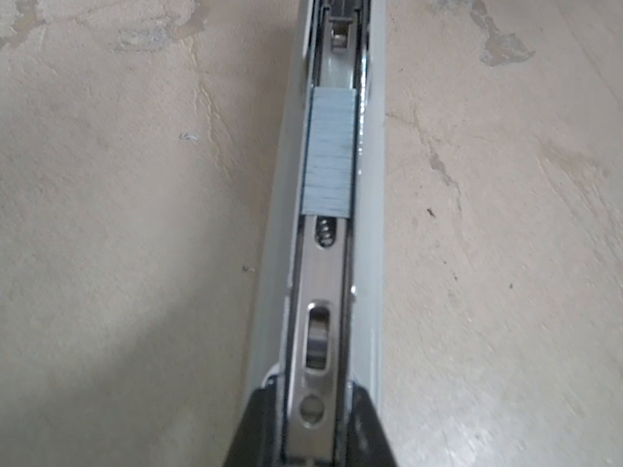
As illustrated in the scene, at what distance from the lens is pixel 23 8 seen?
0.522 ft

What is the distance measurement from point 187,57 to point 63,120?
0.172ft

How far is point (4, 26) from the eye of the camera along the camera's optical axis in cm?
15.5

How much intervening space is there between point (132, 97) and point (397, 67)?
0.117 metres

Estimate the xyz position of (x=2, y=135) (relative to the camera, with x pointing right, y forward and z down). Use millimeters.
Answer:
(-108, 145, -33)

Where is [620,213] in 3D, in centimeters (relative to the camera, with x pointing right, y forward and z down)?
(14.1, 19.5, -1.0)

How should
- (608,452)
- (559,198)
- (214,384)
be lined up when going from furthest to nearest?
1. (559,198)
2. (608,452)
3. (214,384)

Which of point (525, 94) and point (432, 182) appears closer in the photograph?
point (432, 182)

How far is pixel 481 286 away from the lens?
169 mm

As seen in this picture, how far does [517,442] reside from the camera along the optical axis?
0.156m

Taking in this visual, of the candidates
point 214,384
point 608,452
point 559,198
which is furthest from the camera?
point 559,198

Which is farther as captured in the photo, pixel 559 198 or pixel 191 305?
pixel 559 198

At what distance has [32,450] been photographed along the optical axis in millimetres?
125

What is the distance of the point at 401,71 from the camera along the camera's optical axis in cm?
19.2

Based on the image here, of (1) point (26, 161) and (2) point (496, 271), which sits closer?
(1) point (26, 161)

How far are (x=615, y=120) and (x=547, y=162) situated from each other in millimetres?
55

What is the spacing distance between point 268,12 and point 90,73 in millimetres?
80

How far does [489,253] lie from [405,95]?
0.073 m

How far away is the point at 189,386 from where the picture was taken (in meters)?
0.138

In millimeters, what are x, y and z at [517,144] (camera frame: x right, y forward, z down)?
(95, 194, -39)

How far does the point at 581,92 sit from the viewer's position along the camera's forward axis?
0.700 ft

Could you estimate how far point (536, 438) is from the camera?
0.158m

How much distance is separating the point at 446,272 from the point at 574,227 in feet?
0.221
